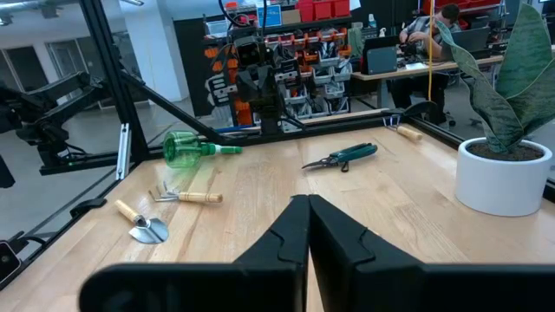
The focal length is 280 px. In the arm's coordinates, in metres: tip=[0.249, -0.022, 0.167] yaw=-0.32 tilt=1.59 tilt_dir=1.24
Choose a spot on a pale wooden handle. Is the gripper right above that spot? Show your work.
Pale wooden handle: pixel (201, 198)
Where the gripper would land: below the picture
Offset right in the picture ≈ -0.169 m
Offset up in the picture ≈ 0.347 m
Picture right, in the arm's axes = (cos(yaw), sin(yaw)) = (cos(-0.32), sin(-0.32)) = (0.949, -0.315)
Picture up, in the arm's axes = (-sin(yaw), cos(yaw)) = (0.315, 0.949)
Move = offset right × picture right + offset up × picture up = -0.169 × (0.949, -0.315) + 0.347 × (0.315, 0.949) = (-0.051, 0.383) m
Target = tip + move = (0.249, -0.022) + (-0.051, 0.383) = (0.198, 0.361) m
Length of the move = √((-0.051)² + 0.383²) = 0.386 m
Lined up (within 0.02 m)? 0.386 ≥ 0.02, so no
